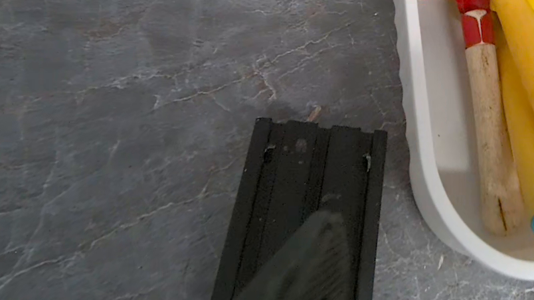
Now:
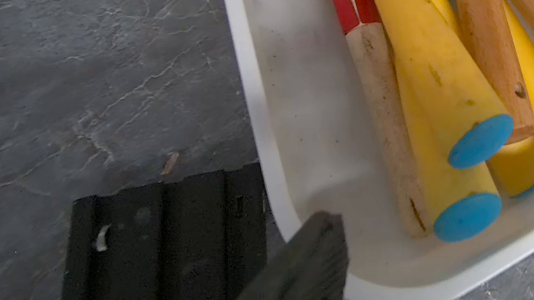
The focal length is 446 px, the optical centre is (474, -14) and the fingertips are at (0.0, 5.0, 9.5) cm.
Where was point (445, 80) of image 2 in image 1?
out of view
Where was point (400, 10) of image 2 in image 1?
[527, 37]
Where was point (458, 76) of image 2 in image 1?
out of view
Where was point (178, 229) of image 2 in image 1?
[322, 165]
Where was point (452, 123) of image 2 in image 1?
out of view
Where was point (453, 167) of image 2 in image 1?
out of view
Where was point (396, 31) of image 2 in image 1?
[522, 52]
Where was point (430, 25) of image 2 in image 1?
out of view
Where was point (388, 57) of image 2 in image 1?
[499, 75]
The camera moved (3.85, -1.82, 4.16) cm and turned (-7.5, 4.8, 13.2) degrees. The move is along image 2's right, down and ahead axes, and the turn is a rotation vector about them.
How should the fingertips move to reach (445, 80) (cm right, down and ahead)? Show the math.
Same point in image 1: out of view, so can't triangulate
Depth ≈ 15.2 cm
Right of the camera ≈ -1.0 cm
Down from the camera ≈ 3.0 cm
From the fingertips = (right, down, depth) - fingertips = (-1.0, 3.0, 15.2) - (0.0, 5.0, 9.5) = (-1.0, -2.0, 5.7) cm
Between the fingers? no
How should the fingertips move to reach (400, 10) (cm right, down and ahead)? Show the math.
Same point in image 1: (527, 37)
Lens distortion: small
Without the rotation = (527, 37) rotated by (7.5, -4.8, -13.2) degrees = (493, -30)
Parallax in x = 493 - 400 = 93 px
Pixels from centre = 493 - 474 = 19 px
Depth = (focal length × move right - pixels from centre × move ahead) / parallax = (446 × 3.85 - 19 × 4.16) / 93 = (1717.1 - 79.04) / 93 = 1638.06 / 93 = 17.6 cm
Right of the camera = (x - centre x) × depth / focal length = (400 - 474) × 17.6 / 446 = -2.9 cm
Down from the camera = (y - centre y) × depth / focal length = (10 - (-14)) × 17.6 / 446 = 0.9 cm
From the fingertips = (right, down, depth) - fingertips = (-2.9, 0.9, 17.6) - (0.0, 5.0, 9.5) = (-2.9, -4.1, 8.1) cm
Between the fingers? no
